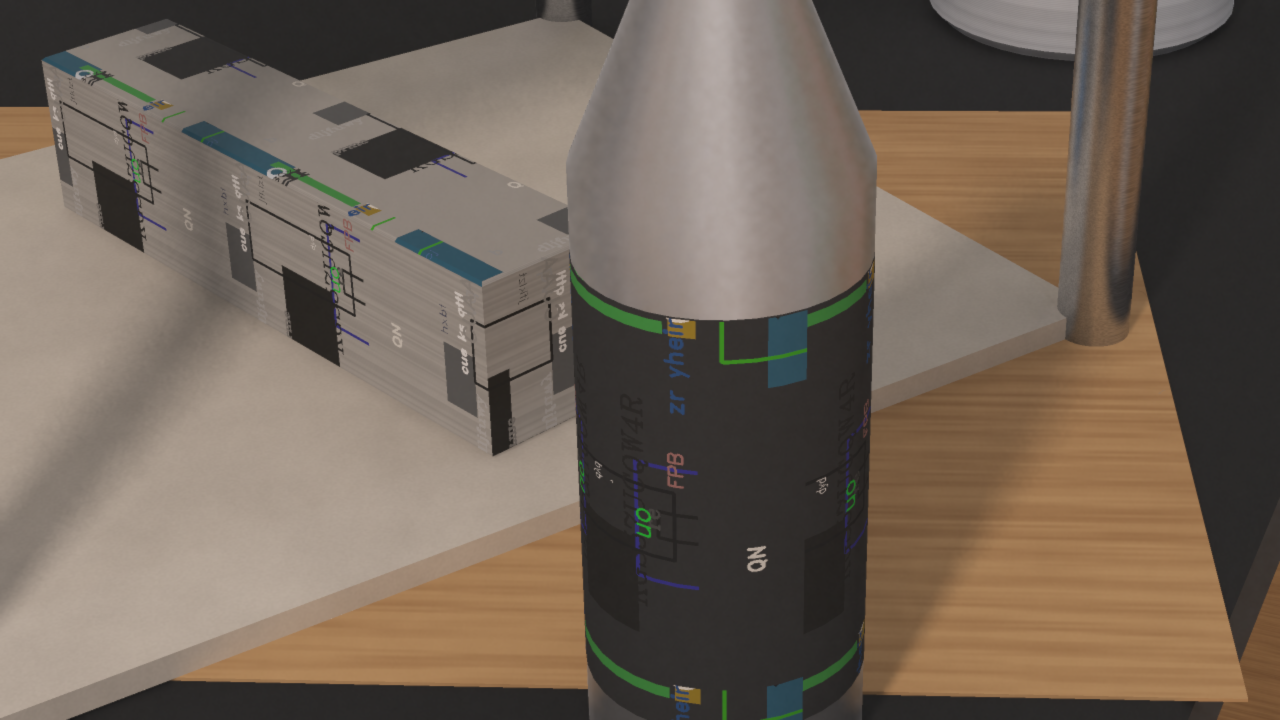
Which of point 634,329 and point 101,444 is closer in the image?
point 634,329

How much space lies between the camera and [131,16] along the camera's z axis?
0.801m

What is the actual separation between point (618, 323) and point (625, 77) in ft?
0.136

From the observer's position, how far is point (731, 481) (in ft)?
1.360

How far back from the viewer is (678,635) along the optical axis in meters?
0.432

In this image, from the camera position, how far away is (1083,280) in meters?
0.585

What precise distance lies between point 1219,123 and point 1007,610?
25.8 cm

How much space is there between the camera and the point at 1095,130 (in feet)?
1.855

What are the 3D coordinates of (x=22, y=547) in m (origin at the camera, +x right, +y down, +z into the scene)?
(-0.131, 0.040, 0.516)

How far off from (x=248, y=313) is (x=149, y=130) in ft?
0.173

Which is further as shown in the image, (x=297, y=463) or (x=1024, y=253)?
(x=1024, y=253)

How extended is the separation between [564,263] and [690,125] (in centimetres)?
15.0

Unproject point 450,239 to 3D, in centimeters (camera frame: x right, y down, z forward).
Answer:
(-4.2, -2.7, 53.9)

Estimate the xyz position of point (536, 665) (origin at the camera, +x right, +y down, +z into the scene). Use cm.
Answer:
(-2.1, 6.1, 48.6)

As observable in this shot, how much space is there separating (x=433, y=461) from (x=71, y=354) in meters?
0.106

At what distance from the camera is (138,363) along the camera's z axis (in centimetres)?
58.4

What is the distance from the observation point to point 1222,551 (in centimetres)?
51.6

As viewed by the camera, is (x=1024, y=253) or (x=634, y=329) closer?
(x=634, y=329)

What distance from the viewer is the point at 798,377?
40.8 cm

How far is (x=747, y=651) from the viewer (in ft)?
1.419

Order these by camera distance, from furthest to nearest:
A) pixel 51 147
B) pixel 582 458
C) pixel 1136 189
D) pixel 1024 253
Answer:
pixel 51 147 → pixel 1024 253 → pixel 1136 189 → pixel 582 458

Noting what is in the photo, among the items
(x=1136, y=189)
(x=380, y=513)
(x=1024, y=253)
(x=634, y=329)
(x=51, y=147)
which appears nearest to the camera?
(x=634, y=329)

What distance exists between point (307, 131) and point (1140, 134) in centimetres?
20.0
